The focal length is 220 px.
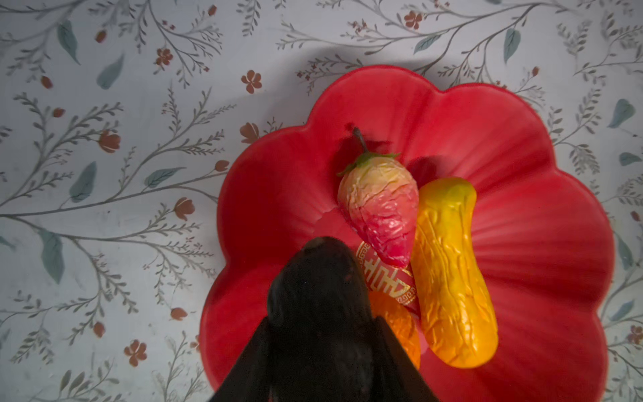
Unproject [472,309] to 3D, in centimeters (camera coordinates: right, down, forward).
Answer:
(9.3, 6.3, 14.0)

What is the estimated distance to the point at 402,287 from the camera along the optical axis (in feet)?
0.595

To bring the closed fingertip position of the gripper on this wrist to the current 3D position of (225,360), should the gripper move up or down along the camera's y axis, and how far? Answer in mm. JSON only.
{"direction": "down", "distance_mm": 33}

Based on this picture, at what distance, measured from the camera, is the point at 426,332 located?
0.162m

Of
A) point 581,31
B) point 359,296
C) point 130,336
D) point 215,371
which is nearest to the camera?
point 359,296

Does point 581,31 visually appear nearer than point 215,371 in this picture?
No

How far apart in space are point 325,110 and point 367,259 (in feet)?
0.362

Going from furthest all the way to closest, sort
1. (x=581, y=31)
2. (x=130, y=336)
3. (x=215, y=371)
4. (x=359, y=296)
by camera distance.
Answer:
(x=581, y=31) → (x=130, y=336) → (x=215, y=371) → (x=359, y=296)

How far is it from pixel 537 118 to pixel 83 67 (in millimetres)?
325

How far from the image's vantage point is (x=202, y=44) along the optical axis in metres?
0.181

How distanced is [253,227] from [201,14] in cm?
17.1

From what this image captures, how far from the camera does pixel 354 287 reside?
8.1 cm

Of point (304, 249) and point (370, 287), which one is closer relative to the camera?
point (304, 249)

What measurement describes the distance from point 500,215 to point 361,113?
128 millimetres

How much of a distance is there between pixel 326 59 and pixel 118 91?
165 millimetres

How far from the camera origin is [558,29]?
0.204 m

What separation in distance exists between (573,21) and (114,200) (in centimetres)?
41.7

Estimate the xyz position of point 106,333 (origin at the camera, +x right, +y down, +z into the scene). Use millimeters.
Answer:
(-159, 92, 167)

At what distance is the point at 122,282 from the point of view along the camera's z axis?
0.554ft

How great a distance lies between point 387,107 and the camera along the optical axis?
0.489 feet

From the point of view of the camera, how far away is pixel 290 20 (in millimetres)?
187

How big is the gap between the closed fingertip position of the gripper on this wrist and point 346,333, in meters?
0.024

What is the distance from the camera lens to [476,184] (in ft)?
0.565

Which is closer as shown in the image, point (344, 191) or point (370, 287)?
point (344, 191)

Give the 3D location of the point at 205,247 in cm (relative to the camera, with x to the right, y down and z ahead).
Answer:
(-9.0, 3.4, 17.4)

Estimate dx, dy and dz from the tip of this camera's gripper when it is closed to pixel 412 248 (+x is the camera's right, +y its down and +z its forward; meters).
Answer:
(0.059, -0.022, 0.052)

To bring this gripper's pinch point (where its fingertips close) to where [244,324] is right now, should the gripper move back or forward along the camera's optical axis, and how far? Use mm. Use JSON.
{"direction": "forward", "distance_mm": 45}
